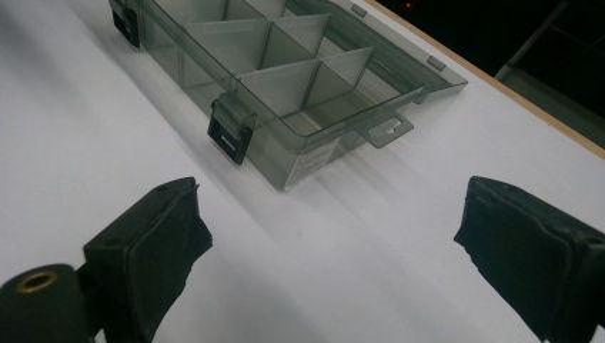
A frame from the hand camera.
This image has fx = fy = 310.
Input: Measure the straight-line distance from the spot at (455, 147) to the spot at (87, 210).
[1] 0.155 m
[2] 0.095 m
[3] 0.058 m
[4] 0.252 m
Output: [4] 0.252 m
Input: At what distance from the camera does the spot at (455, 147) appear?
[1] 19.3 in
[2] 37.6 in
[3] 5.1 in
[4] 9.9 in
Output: [4] 9.9 in
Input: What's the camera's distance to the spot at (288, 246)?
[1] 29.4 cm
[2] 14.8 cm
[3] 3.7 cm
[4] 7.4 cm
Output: [2] 14.8 cm
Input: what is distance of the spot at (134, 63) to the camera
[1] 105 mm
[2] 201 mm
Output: [2] 201 mm
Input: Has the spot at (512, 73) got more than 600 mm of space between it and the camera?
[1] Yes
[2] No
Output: [1] Yes
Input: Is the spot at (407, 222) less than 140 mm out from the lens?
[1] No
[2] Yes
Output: [1] No
